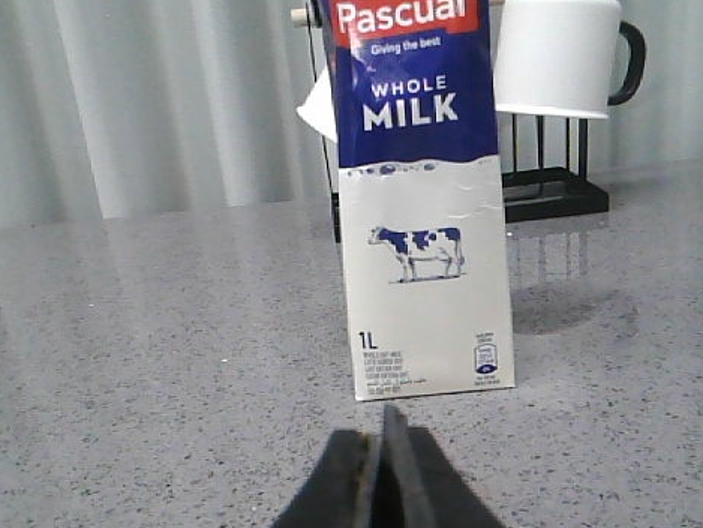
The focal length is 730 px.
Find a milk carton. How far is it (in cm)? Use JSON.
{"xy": [408, 41], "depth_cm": 27.7}
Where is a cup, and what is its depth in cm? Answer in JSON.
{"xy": [558, 32], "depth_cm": 52.1}
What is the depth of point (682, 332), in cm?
37.7
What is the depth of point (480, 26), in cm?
27.5
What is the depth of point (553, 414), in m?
0.313
